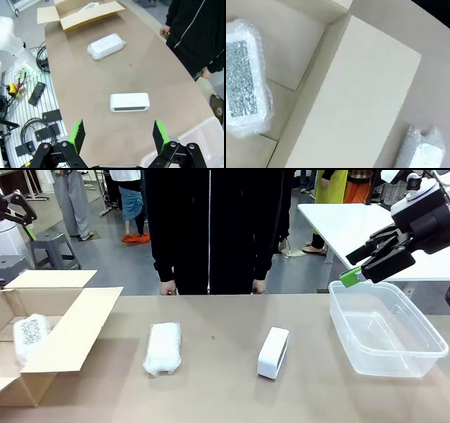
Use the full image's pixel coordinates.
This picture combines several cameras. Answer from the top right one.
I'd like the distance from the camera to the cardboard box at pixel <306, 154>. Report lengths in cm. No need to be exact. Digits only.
35

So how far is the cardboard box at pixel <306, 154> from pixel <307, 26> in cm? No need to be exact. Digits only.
21

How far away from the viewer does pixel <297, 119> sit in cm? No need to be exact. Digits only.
38

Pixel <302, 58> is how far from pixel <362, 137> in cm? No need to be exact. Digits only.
17

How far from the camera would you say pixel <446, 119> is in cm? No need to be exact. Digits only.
54

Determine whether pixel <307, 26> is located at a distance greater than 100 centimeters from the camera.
No

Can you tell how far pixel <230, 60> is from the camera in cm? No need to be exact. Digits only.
36

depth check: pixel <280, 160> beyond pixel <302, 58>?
No

